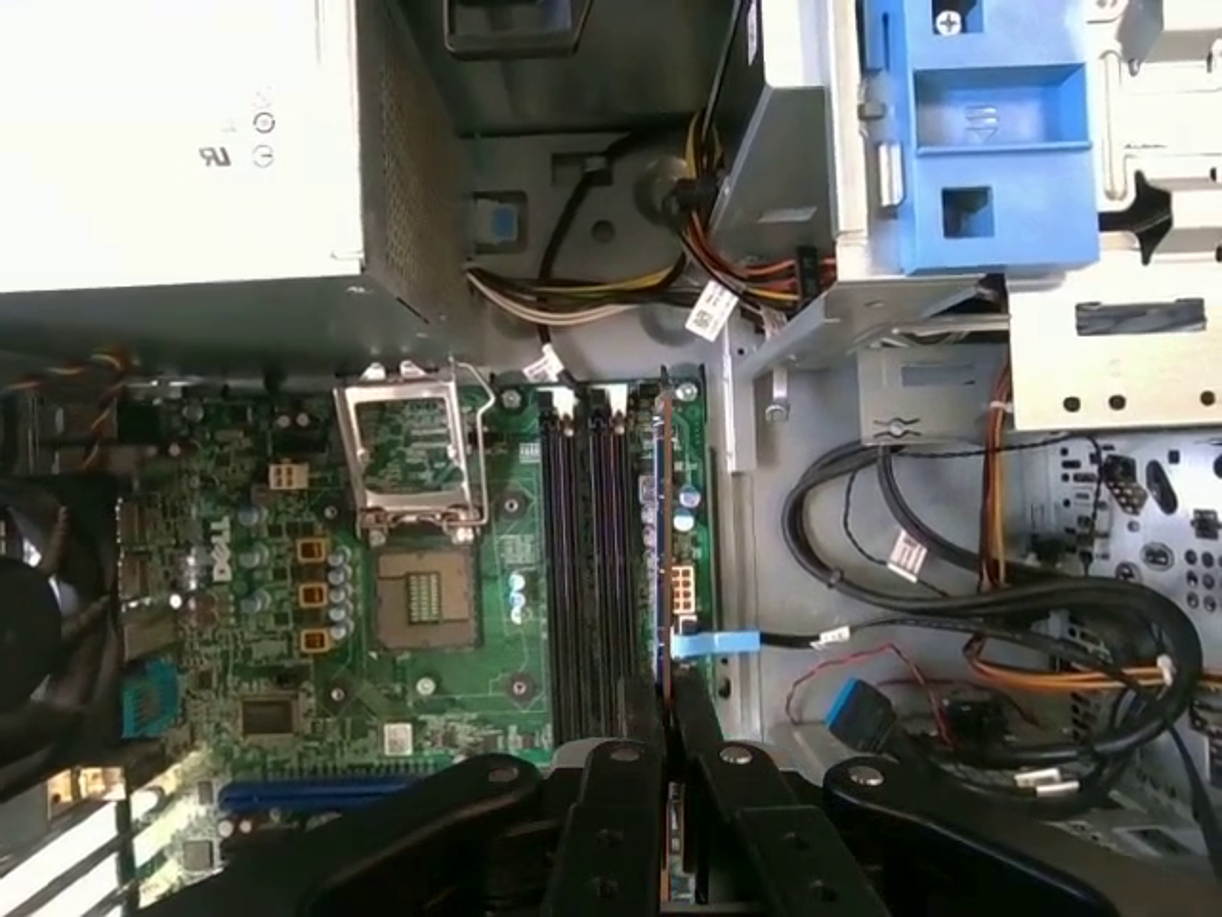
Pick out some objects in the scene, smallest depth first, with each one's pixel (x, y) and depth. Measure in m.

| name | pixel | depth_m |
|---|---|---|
| blue cable connector | [984, 104] | 0.163 |
| black cooling fan | [60, 642] | 0.236 |
| blue cable connector | [860, 715] | 0.277 |
| black cable bundle | [1007, 614] | 0.288 |
| blue cable connector | [699, 644] | 0.292 |
| green computer motherboard | [310, 646] | 0.307 |

